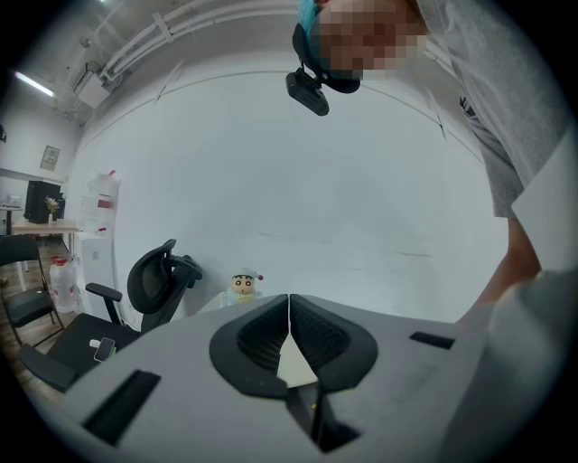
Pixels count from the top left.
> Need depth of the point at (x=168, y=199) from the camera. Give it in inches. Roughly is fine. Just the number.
24
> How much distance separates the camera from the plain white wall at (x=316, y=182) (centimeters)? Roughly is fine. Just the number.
61
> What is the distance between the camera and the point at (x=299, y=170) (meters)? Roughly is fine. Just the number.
0.61
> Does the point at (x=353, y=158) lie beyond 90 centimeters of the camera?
Nope
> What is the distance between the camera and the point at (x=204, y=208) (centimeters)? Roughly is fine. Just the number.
62
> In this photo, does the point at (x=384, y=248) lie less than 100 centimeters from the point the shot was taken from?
Yep
